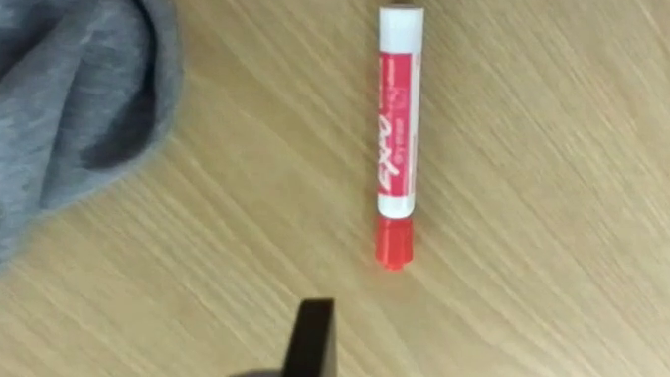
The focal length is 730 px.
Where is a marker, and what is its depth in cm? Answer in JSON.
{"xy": [398, 16], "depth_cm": 29.4}
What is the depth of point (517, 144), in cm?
33.9
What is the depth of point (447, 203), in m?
0.348
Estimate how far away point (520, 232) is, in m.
0.358
